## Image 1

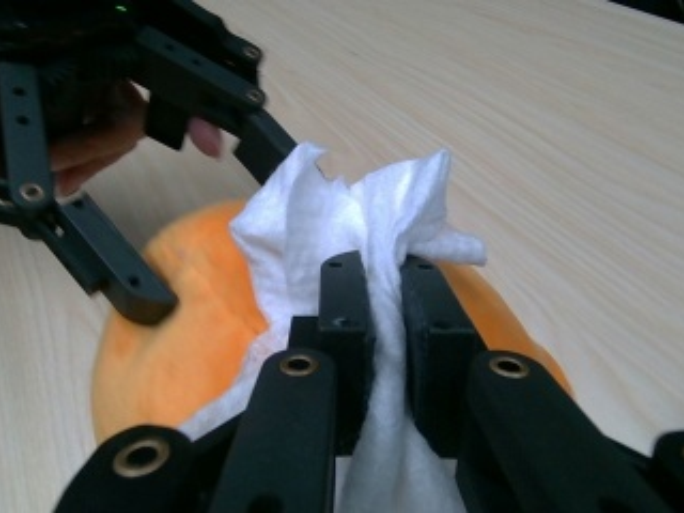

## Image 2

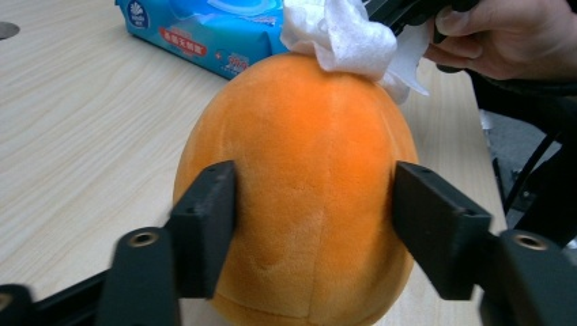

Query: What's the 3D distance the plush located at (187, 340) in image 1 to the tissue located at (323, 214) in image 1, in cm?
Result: ~4.2 cm
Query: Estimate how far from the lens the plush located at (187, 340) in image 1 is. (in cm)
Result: ~9.8 cm
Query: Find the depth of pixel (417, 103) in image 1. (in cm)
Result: ~34.7 cm
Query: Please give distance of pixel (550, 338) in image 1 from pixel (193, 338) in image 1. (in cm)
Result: ~17.0 cm
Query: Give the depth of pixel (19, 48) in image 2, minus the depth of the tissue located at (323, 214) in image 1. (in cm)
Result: 18.0 cm
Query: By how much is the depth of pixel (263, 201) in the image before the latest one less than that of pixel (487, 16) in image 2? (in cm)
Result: 5.8 cm
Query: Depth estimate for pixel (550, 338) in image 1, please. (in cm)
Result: ~21.1 cm
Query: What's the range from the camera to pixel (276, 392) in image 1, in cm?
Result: ~6.2 cm
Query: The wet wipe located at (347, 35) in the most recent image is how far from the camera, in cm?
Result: ~9.9 cm
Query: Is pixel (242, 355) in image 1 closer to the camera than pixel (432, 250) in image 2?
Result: No
